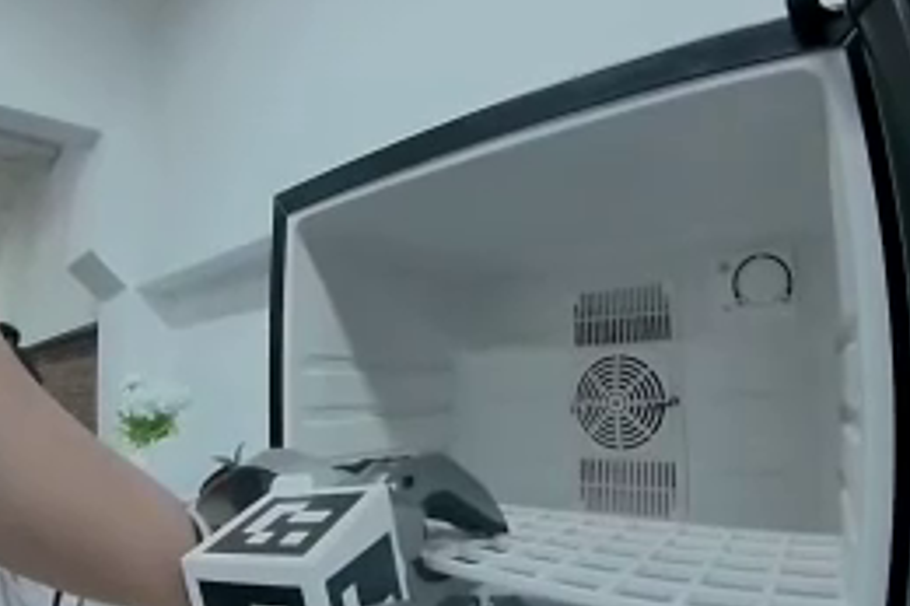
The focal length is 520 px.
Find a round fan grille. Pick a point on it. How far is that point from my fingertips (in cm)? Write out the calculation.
Where the fingertips would meet: pixel (447, 588), depth: about 10.7 cm
Round fan grille: pixel (624, 397), depth: about 45.4 cm
Forward = object depth - fingertip depth = 45.4 - 10.7 = 34.7 cm
Right of the fingertips: about 13.5 cm
Down from the fingertips: about -0.3 cm
Straight-line distance = sqrt(forward^2 + right^2 + down^2) = sqrt(34.7^2 + 13.5^2 + (-0.3)^2) = 37.2 cm
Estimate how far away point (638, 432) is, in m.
0.443
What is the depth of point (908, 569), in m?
0.155
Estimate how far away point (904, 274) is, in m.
0.169
